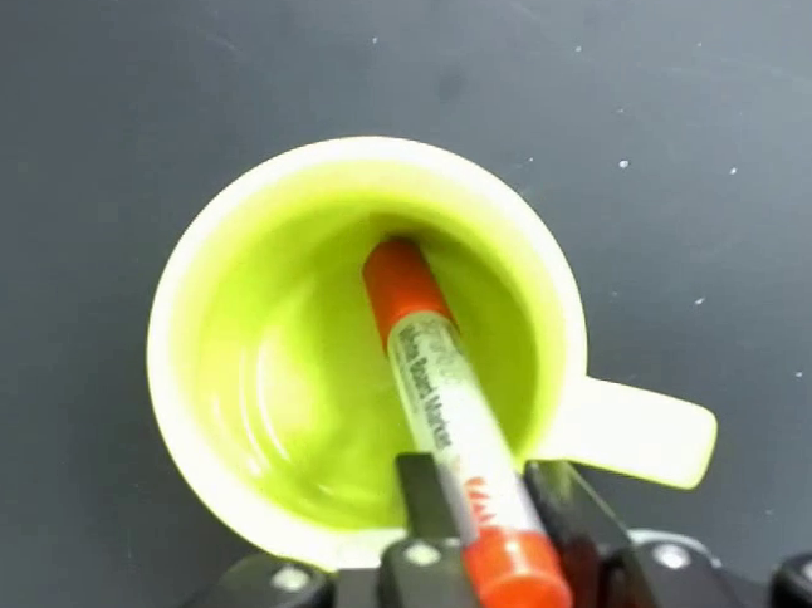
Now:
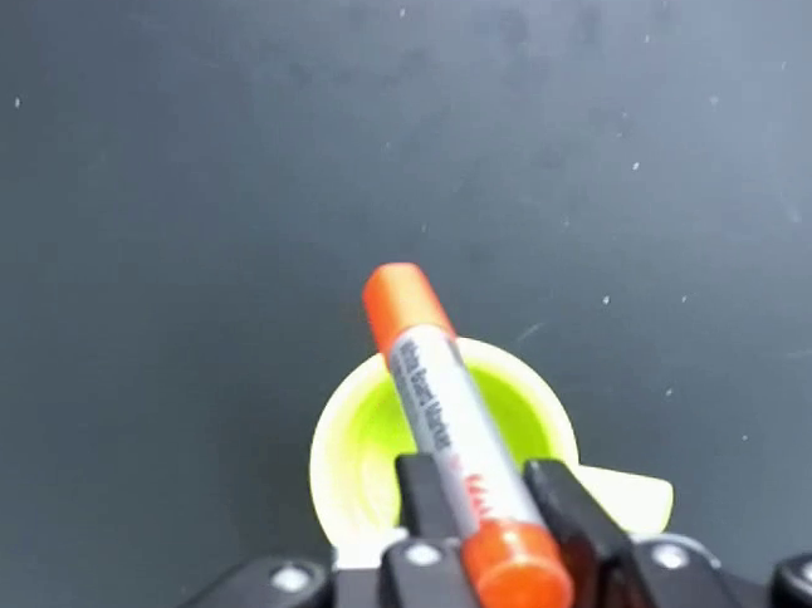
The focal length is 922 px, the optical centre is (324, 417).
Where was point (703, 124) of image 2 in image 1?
out of view
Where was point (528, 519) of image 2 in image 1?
on the gripper
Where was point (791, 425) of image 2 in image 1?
out of view
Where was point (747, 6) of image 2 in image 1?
out of view
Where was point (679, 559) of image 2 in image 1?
on the gripper
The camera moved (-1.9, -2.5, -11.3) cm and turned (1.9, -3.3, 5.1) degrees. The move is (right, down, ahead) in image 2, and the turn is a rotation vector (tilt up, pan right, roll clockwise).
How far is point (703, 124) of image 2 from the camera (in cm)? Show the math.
In image 1: out of view, so can't triangulate
Depth by eye ≈ 37.5 cm
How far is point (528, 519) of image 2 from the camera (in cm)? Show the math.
In image 1: it moves with the camera, so can't triangulate
Depth by eye ≈ 14.5 cm
